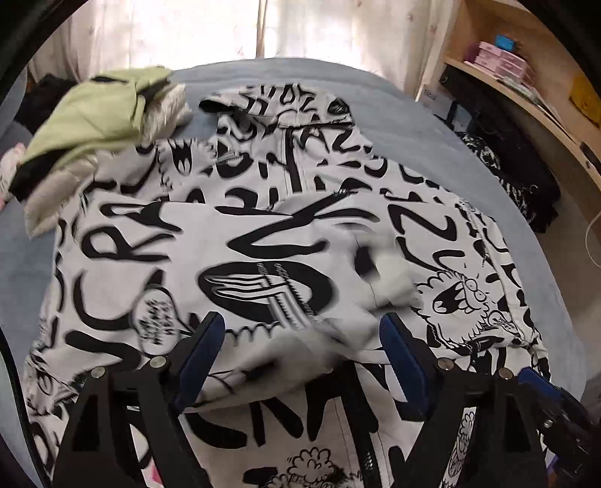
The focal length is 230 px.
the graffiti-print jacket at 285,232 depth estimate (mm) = 213
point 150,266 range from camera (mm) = 154
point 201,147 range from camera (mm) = 284
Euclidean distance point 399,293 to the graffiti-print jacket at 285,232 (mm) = 119
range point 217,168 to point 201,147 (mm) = 49
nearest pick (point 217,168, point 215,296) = point 215,296
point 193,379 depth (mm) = 71
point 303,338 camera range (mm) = 153
